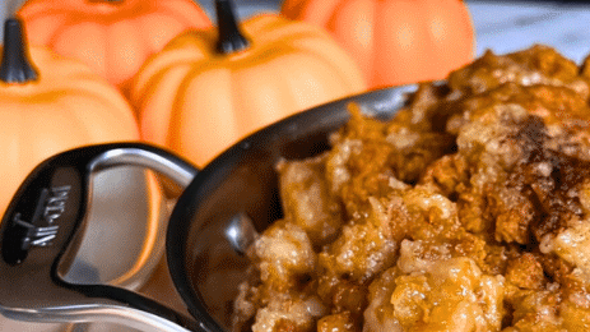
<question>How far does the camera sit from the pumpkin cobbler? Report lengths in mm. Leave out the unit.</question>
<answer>379</answer>
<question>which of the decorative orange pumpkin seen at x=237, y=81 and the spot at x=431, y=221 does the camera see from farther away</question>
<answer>decorative orange pumpkin seen at x=237, y=81</answer>
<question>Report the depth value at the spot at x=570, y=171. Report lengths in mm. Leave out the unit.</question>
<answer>397</answer>
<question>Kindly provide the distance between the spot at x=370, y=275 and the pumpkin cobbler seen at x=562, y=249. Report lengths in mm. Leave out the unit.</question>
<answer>44</answer>
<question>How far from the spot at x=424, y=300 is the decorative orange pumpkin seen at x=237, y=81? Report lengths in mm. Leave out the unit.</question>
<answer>192</answer>
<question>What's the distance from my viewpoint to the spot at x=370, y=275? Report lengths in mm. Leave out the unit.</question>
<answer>390</answer>
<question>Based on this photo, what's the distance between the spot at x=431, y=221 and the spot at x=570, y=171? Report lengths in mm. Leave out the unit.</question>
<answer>33</answer>
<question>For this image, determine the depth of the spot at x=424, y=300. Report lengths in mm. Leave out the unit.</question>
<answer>368</answer>
